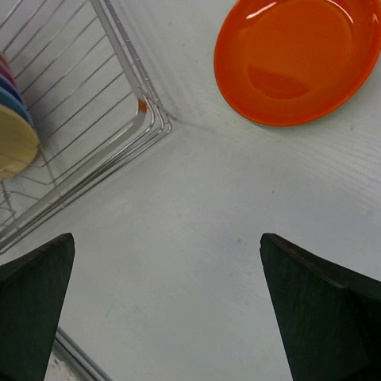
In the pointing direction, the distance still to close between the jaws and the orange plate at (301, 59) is 213 millimeters.
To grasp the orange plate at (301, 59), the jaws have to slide right.
